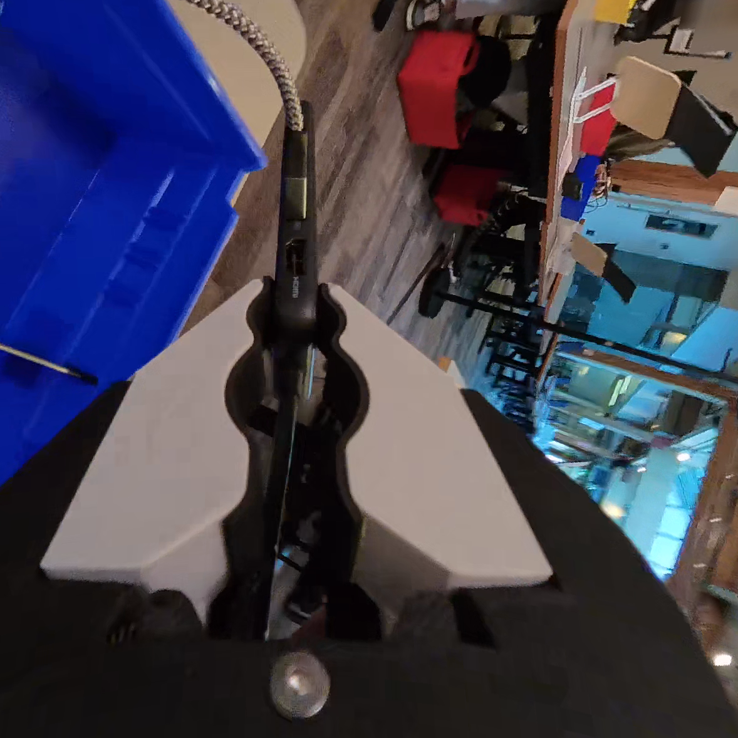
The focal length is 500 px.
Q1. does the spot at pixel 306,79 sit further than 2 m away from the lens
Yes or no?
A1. no

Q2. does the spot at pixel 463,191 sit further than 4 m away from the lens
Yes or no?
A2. no

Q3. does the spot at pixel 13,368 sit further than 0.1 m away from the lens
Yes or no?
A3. yes

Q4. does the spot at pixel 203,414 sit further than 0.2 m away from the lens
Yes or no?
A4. no

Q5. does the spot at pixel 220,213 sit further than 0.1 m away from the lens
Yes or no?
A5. yes

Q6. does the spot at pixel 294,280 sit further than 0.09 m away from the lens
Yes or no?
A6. yes

